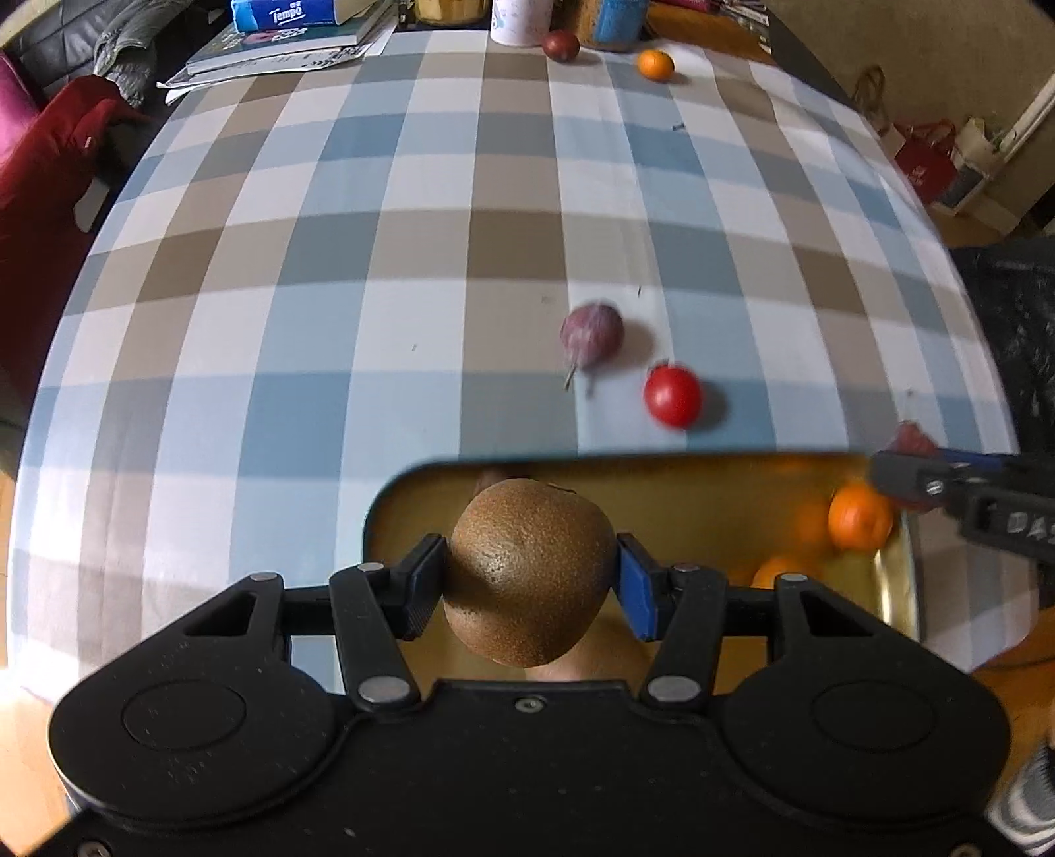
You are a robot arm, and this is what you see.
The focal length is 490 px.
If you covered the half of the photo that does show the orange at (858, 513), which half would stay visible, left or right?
left

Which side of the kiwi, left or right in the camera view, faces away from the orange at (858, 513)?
left

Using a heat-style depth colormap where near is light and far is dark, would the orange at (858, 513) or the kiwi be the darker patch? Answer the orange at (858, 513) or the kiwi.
the orange

